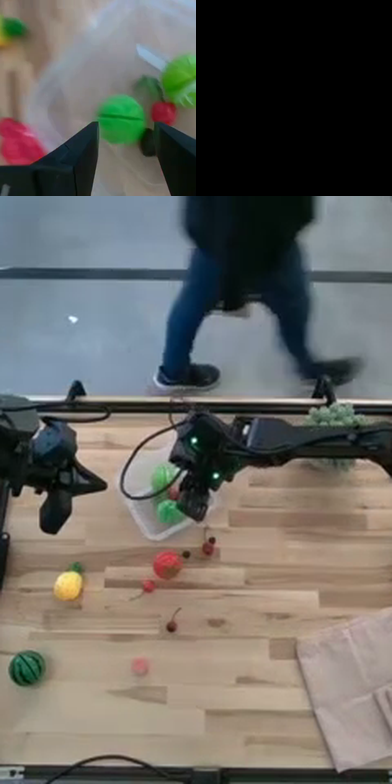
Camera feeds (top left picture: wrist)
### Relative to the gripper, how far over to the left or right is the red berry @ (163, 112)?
Right by 4.0 centimeters

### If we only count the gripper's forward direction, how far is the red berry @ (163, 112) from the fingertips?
6.0 centimeters

